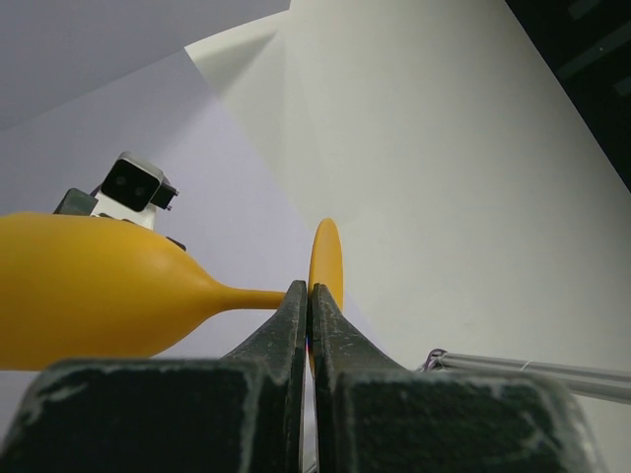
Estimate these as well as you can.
Operator: I'd like the distance from the camera to the spot at pixel <340, 125>. Answer in millimetres.
Robot: Somewhere near 1124 mm.
Operator: At what distance from the camera does the spot at pixel <227, 51> appear (millimetres)?
Robot: Its depth is about 1087 mm.
Operator: For this image, determine the depth of the spot at pixel <372, 224>. Answer in millimetres.
Robot: Close to 1062 mm.
